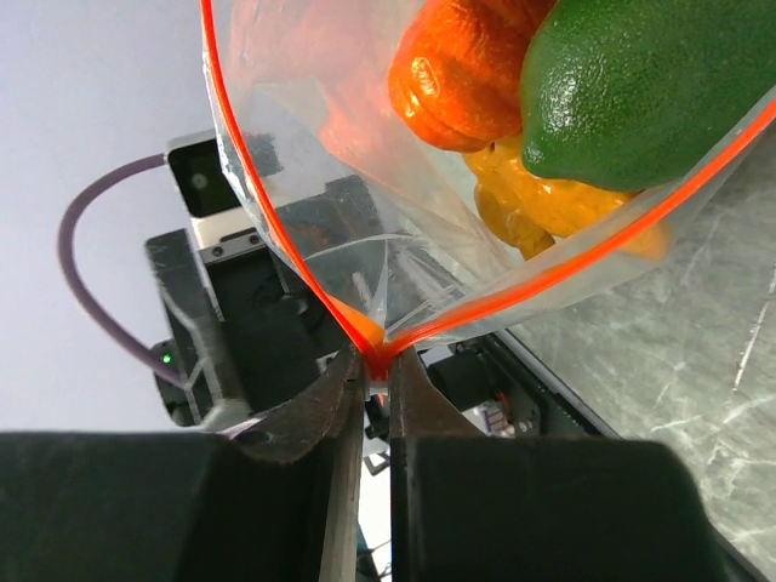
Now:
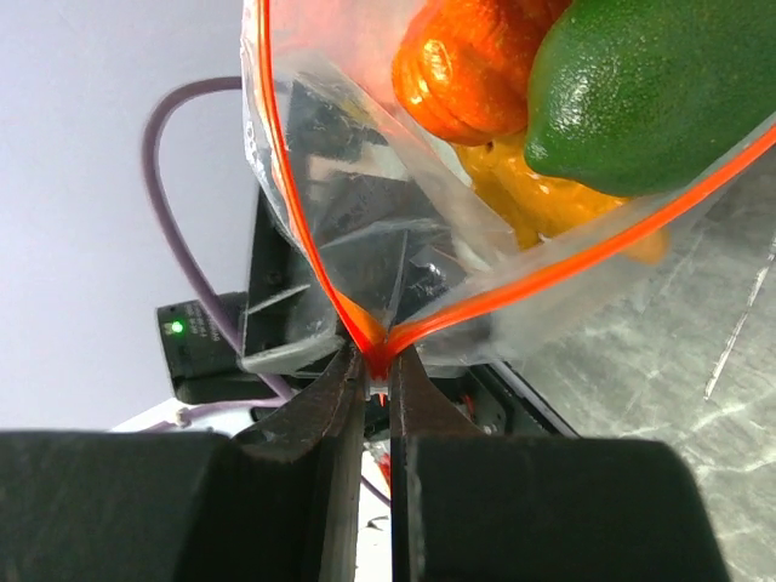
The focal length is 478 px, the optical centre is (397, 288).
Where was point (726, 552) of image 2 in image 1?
[768, 547]
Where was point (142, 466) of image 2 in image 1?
on the gripper
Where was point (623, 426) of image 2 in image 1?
[655, 419]
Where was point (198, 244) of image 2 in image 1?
hidden
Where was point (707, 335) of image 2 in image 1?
[730, 324]
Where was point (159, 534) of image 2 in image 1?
on the gripper
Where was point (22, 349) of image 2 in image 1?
[86, 363]
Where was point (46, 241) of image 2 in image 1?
[100, 262]
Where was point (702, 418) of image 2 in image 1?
[732, 410]
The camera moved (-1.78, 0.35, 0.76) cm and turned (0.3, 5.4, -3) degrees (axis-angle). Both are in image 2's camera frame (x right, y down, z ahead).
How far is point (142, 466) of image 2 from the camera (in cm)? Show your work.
Same point in image 1: it moves with the camera, so can't triangulate
Estimated depth ≈ 3.2 cm
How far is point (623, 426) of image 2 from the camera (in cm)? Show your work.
Same point in image 1: (655, 419)
Lens distortion: small
Without the rotation = (655, 419) rotated by (-0.3, -5.4, 3) degrees = (593, 428)
Parallax in x = 593 - 623 = -30 px
Pixels from centre = 593 - 397 = 196 px
Depth = (focal length · move right - pixels from centre · move ahead) / parallax = (478 · (-1.78) - 196 · 0.76) / (-30) = (-850.84 - 148.96) / (-30) = -999.8 / (-30) = 33.3 cm
